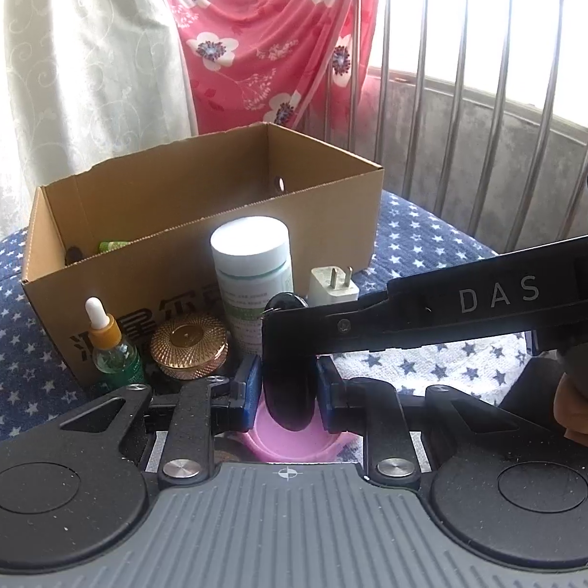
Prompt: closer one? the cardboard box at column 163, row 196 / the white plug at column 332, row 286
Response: Should be the white plug.

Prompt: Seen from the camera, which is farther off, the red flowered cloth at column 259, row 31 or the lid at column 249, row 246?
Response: The red flowered cloth sits farther back.

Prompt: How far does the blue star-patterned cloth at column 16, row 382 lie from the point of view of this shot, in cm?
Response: It's roughly 23.8 cm from the lens.

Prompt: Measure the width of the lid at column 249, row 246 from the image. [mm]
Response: Somewhere near 45 mm.

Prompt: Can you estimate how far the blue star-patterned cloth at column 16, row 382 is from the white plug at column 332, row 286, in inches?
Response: About 11.1 in apart.

